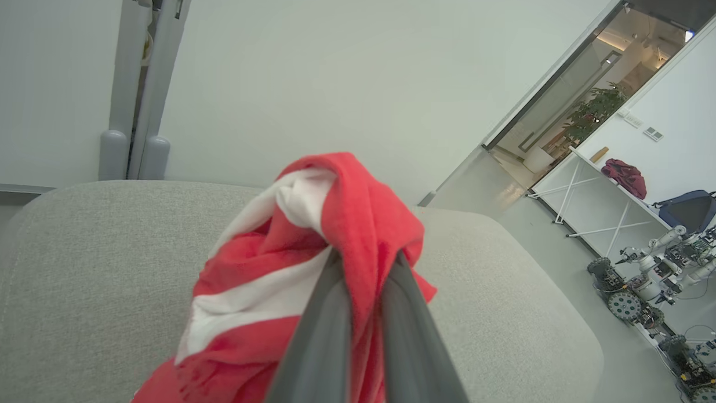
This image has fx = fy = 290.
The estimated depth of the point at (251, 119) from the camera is 61.8 cm.
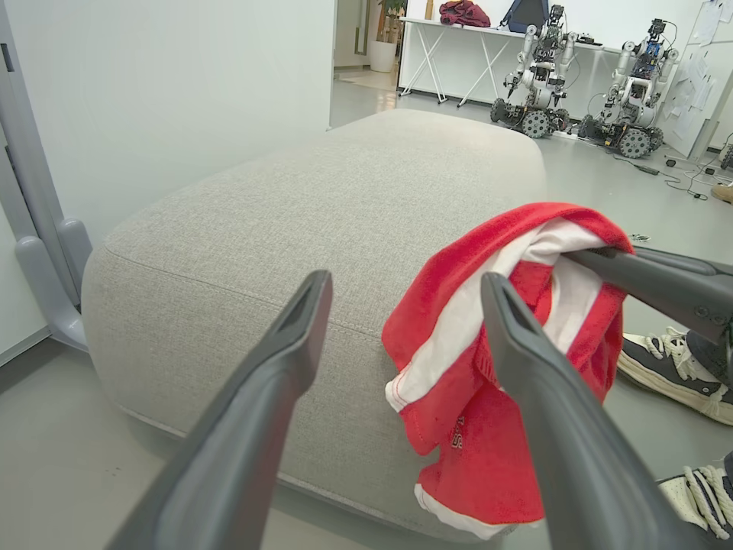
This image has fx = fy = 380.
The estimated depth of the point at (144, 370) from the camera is 41.7 cm.
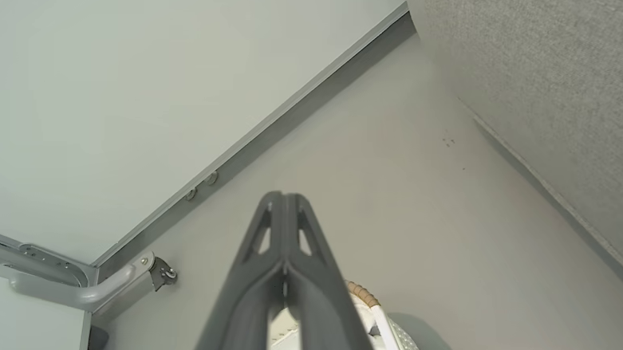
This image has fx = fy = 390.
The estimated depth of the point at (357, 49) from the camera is 72.8 cm.
